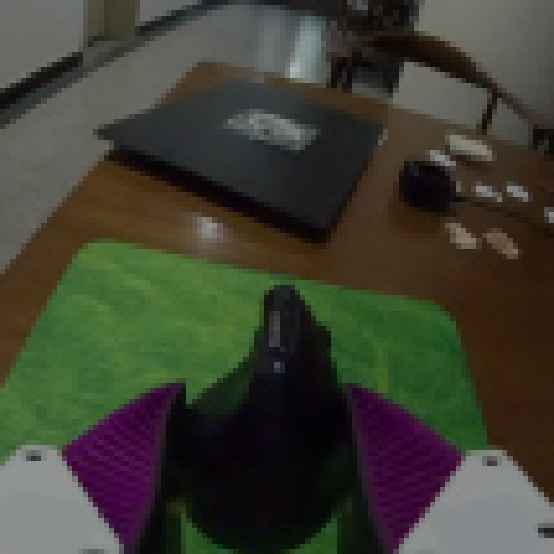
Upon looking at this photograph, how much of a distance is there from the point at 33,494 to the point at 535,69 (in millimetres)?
1698

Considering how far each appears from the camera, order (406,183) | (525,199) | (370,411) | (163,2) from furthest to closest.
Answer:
(163,2), (525,199), (406,183), (370,411)

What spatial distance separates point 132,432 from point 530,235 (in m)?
0.47

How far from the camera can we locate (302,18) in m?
5.72

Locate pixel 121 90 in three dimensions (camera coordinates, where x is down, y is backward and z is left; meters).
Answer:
(-1.066, -2.363, 0.904)

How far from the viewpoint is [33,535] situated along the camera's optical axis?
0.07m

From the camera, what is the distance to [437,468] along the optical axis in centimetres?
10.2

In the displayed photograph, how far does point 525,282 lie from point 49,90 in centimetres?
257.0

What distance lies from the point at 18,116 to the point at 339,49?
67.07 inches

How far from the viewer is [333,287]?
0.31m

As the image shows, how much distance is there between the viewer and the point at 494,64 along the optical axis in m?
1.34

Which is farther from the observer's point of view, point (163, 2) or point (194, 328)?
point (163, 2)

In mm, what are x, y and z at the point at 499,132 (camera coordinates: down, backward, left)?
(-509, -1458, -823)

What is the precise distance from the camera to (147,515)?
0.272 ft

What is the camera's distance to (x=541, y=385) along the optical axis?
0.899 feet

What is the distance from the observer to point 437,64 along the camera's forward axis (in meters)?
1.22

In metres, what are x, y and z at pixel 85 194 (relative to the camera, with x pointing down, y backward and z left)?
(-0.063, -0.333, 0.152)

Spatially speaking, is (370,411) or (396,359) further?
(396,359)

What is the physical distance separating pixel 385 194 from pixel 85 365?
13.01 inches

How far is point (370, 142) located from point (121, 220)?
1.053ft

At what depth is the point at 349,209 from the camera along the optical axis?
1.309 ft

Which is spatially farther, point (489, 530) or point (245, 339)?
point (245, 339)

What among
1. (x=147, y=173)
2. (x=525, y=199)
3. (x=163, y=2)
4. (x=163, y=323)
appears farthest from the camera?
(x=163, y=2)
